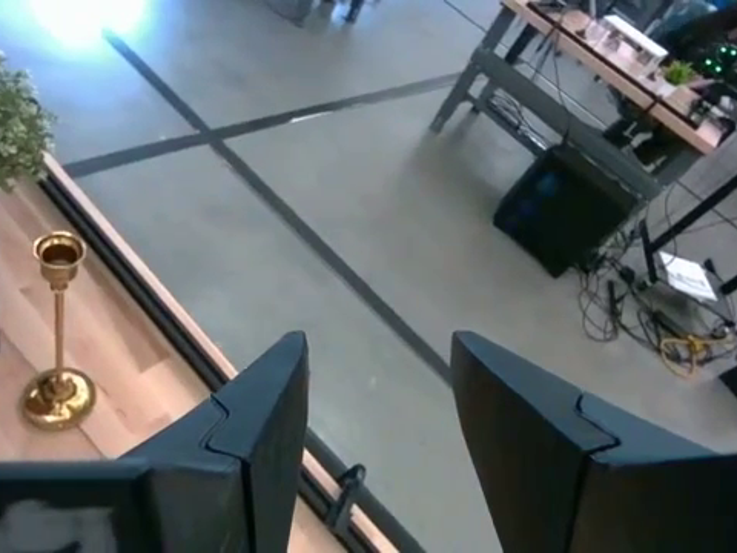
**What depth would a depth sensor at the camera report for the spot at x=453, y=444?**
175cm

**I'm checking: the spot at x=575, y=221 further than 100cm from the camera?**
Yes

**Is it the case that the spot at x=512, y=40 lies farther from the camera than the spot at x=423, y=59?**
No

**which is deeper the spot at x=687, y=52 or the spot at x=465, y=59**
The spot at x=465, y=59

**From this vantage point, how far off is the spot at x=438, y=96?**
342cm

